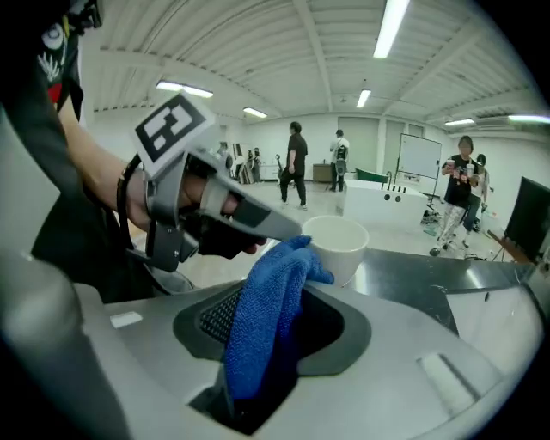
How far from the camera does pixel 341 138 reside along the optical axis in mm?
2512

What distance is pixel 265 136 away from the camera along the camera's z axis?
15.300 feet

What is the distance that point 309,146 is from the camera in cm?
422.0

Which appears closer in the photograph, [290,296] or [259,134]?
[290,296]

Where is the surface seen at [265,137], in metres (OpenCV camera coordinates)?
(-0.374, -3.178, 4.679)

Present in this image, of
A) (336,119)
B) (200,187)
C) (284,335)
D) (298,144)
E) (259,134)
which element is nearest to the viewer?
(284,335)

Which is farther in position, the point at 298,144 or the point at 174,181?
the point at 298,144

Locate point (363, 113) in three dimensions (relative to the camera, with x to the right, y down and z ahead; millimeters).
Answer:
(2924, -3440, 3101)

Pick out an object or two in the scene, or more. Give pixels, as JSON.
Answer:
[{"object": "cloth", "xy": [266, 318]}, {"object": "mug", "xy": [336, 244]}]

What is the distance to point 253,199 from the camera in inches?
4.20

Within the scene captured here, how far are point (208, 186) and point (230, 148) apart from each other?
5217mm

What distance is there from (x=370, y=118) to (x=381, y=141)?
86.5 cm

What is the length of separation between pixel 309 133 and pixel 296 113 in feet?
3.056

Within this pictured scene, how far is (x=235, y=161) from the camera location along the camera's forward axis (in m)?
4.470

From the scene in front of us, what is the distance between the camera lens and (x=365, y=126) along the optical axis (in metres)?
3.248

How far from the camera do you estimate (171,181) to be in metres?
0.076

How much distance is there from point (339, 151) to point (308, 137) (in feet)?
6.873

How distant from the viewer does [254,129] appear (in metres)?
4.725
